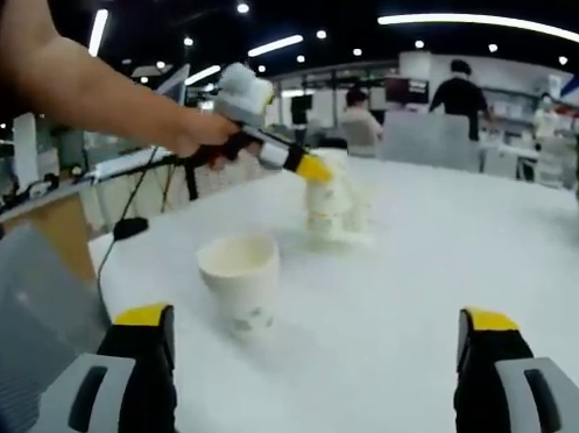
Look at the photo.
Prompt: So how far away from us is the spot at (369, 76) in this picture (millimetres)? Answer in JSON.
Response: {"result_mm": 4647}

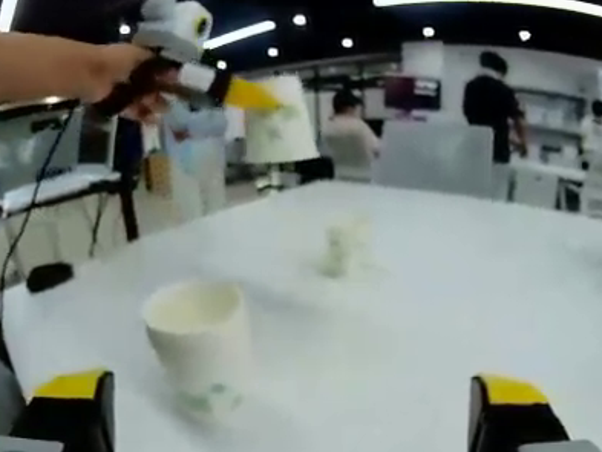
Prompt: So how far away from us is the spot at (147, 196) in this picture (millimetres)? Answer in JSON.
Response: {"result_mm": 5144}

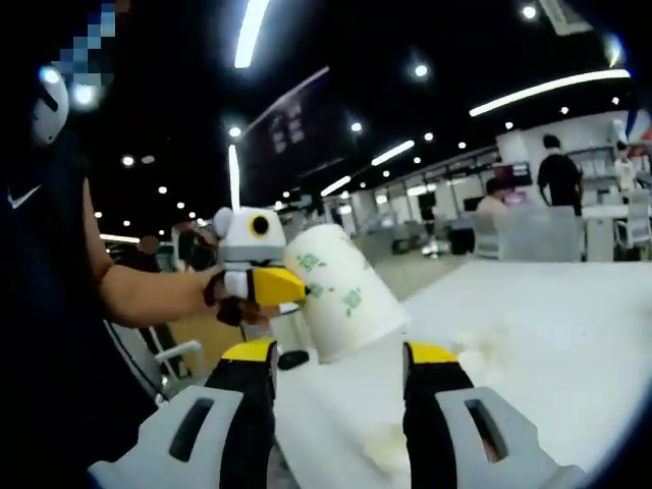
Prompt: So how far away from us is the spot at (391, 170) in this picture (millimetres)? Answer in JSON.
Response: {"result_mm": 5430}

